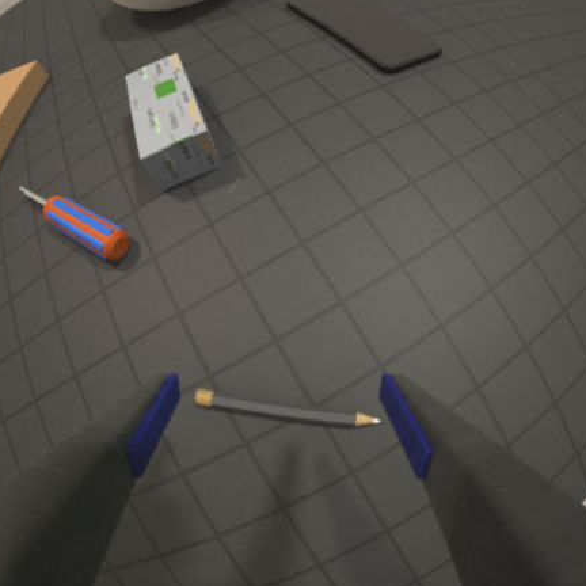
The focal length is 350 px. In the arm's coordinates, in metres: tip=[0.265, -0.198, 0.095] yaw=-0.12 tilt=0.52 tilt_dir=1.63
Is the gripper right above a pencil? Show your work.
Pencil: pixel (282, 410)
Going straight down, the gripper lands at: (296, 388)
Gap right in the image ≈ -0.006 m
Gap up in the image ≈ -0.011 m
Image right, in the arm's axes = (cos(yaw), sin(yaw)) = (cos(-0.12), sin(-0.12)) = (0.993, -0.120)
Image up, in the arm's axes = (-sin(yaw), cos(yaw)) = (0.120, 0.993)
Move = gap right × image right + gap up × image up = -0.006 × (0.993, -0.120) + (-0.011) × (0.120, 0.993) = (-0.007, -0.010) m
New position = tip + move = (0.265, -0.198) + (-0.007, -0.010) = (0.258, -0.208) m
Length of the move = √((-0.007)² + (-0.010)²) = 0.012 m
Lined up (within 0.02 m)? 0.012 < 0.02, so yes
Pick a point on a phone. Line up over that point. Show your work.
Phone: pixel (366, 29)
Going straight down, the gripper lands at: (296, 388)
Gap right in the image ≈ 0.069 m
Gap up in the image ≈ 0.286 m
Image right, in the arm's axes = (cos(yaw), sin(yaw)) = (cos(-0.12), sin(-0.12)) = (0.993, -0.120)
Image up, in the arm's axes = (-sin(yaw), cos(yaw)) = (0.120, 0.993)
Move = gap right × image right + gap up × image up = 0.069 × (0.993, -0.120) + 0.286 × (0.120, 0.993) = (0.103, 0.276) m
New position = tip + move = (0.265, -0.198) + (0.103, 0.276) = (0.368, 0.078) m
Length of the move = √(0.103² + 0.276²) = 0.295 m
Lined up to begin with (within 0.02 m)? 0.295 ≥ 0.02, so no
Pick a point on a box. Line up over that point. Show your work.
Box: pixel (170, 124)
Going straight down, the gripper lands at: (296, 388)
Gap right in the image ≈ -0.072 m
Gap up in the image ≈ 0.151 m
Image right, in the arm's axes = (cos(yaw), sin(yaw)) = (cos(-0.12), sin(-0.12)) = (0.993, -0.120)
Image up, in the arm's axes = (-sin(yaw), cos(yaw)) = (0.120, 0.993)
Move = gap right × image right + gap up × image up = -0.072 × (0.993, -0.120) + 0.151 × (0.120, 0.993) = (-0.053, 0.159) m
New position = tip + move = (0.265, -0.198) + (-0.053, 0.159) = (0.212, -0.039) m
Length of the move = √((-0.053)² + 0.159²) = 0.168 m
Lined up to begin with (within 0.02 m)? 0.168 ≥ 0.02, so no
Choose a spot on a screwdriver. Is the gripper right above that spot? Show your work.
Screwdriver: pixel (83, 225)
Going straight down, the gripper lands at: (296, 388)
Gap right in the image ≈ -0.131 m
Gap up in the image ≈ 0.094 m
Image right, in the arm's axes = (cos(yaw), sin(yaw)) = (cos(-0.12), sin(-0.12)) = (0.993, -0.120)
Image up, in the arm's axes = (-sin(yaw), cos(yaw)) = (0.120, 0.993)
Move = gap right × image right + gap up × image up = -0.131 × (0.993, -0.120) + 0.094 × (0.120, 0.993) = (-0.119, 0.109) m
New position = tip + move = (0.265, -0.198) + (-0.119, 0.109) = (0.146, -0.089) m
Length of the move = √((-0.119)² + 0.109²) = 0.161 m
Lined up (within 0.02 m)? 0.161 ≥ 0.02, so no
